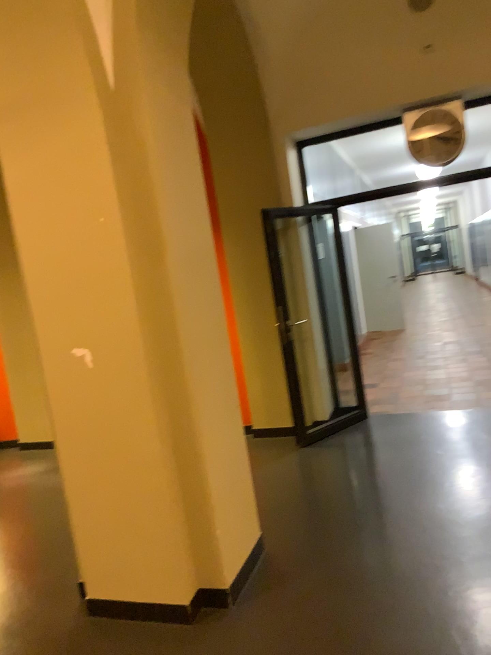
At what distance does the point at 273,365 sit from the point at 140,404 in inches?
103

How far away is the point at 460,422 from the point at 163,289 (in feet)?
10.4

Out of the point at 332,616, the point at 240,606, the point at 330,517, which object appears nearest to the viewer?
the point at 332,616

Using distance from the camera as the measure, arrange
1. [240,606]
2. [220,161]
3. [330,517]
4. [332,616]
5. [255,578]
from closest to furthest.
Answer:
[332,616]
[240,606]
[255,578]
[330,517]
[220,161]

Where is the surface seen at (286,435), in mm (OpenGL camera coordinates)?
(379, -1032, -4910)

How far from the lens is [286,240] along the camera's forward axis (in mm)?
4652

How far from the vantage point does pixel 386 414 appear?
4.97 meters

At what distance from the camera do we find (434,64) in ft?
14.1

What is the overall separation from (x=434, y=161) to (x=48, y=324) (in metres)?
3.50

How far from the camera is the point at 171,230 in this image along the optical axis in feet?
7.98

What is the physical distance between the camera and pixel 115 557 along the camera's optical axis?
8.32 ft

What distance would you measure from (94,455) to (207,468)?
1.71 feet

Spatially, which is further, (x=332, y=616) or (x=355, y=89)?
(x=355, y=89)

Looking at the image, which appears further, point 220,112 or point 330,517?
point 220,112

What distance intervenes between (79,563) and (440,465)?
7.88ft

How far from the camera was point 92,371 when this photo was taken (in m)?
2.44

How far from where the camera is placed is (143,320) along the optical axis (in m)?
2.39

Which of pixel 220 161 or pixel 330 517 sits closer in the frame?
pixel 330 517

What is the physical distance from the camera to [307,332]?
478cm

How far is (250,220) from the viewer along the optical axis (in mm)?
4816

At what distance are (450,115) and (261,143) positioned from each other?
155 centimetres

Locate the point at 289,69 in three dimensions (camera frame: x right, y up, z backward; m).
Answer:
(0.38, 2.12, -4.60)

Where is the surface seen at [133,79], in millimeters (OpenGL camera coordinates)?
(-478, 1034, -2340)
